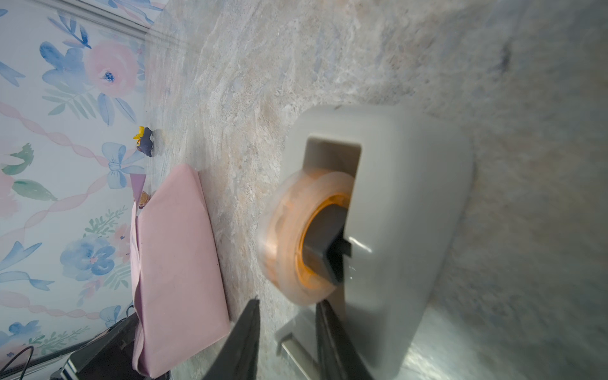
I want the depth gap: how far behind the grey tape dispenser near column 405, row 197 is the surface at column 463, row 349 (millimeters)? Roughly is fine. 29 mm
I want the depth gap: how far behind the orange-cored tape roll near column 296, row 237 is the surface at column 251, row 217 (millimeters)? Roughly is fine. 133 mm
I want the depth gap: how far behind the surface at column 181, row 323 is the surface at column 202, row 354 (millimeters)? Roughly is fine. 107 mm
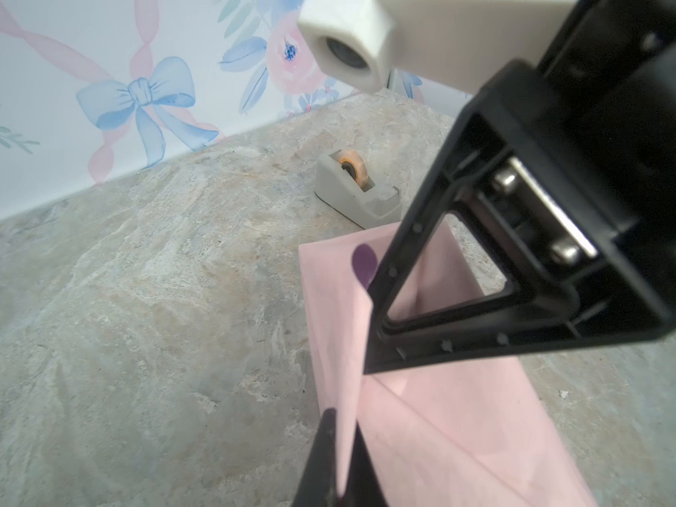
I want the depth gap: how far behind the surface at column 67, row 339 is the surface at column 259, row 141 (millimeters)? Roughly is fine. 220 mm
I want the depth gap: how far behind the surface at column 259, row 328 is the surface at column 233, row 126 (millimeters)? Roughly is fine. 239 mm
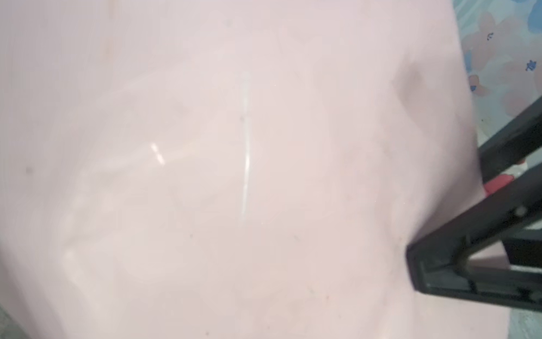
I want the depth gap: how far behind the surface at column 294, row 121 is the surface at column 418, row 127 (millimeters)? Roughly is fine. 38 mm
